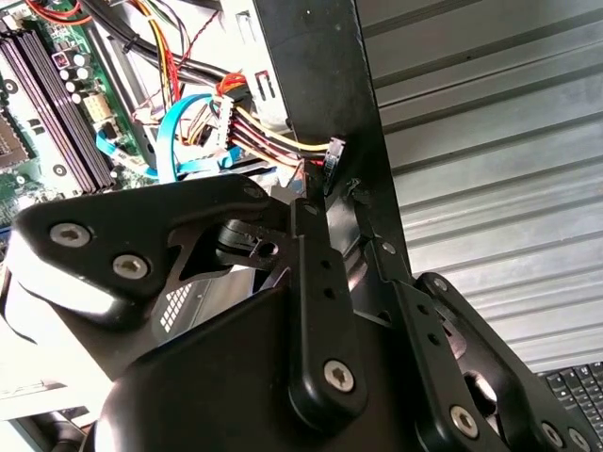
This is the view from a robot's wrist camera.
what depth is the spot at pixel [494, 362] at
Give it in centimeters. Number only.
9.7
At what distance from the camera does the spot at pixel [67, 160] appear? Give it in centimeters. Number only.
32.4
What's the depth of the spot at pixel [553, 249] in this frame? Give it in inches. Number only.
14.6
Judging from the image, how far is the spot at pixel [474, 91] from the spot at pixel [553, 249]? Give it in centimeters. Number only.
18.4
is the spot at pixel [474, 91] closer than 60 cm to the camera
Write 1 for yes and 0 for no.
1
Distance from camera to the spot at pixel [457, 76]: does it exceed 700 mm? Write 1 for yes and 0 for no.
0
